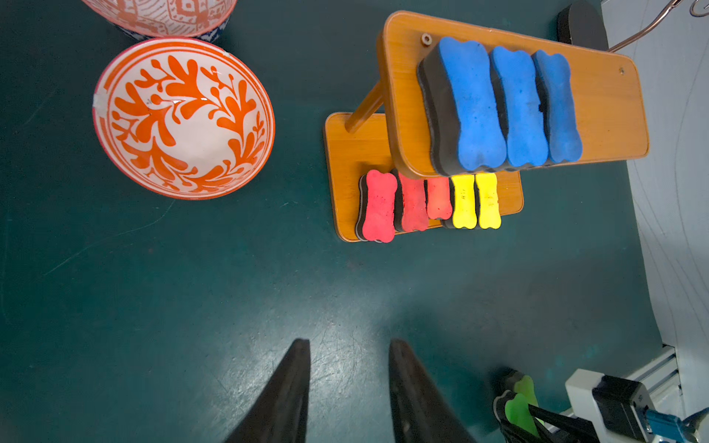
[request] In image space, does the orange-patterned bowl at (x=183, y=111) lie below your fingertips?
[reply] No.
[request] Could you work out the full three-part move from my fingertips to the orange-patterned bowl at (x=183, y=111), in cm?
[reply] 14.4 centimetres to the left, 6.5 centimetres up, 16.7 centimetres forward.
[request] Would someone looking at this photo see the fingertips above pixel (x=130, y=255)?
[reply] No.
